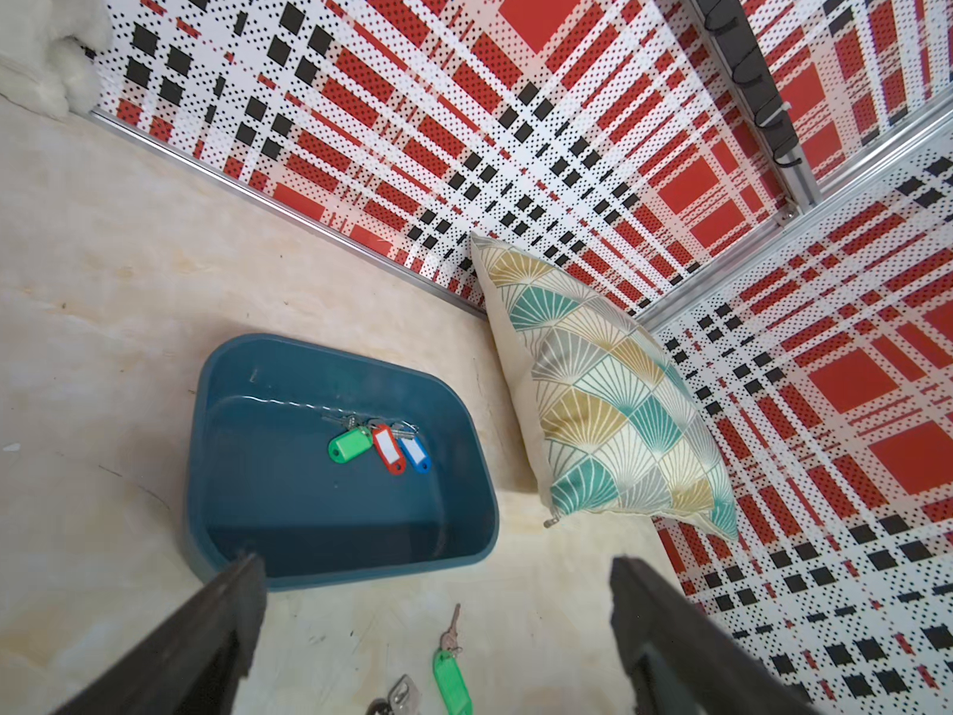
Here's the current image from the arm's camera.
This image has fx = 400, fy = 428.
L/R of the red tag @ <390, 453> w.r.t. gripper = left
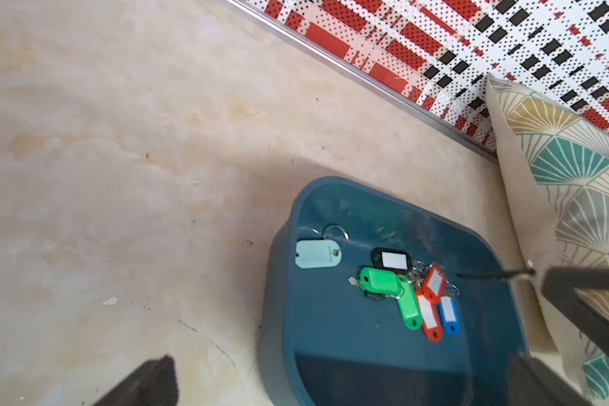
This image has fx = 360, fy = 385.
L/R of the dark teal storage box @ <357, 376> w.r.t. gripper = right
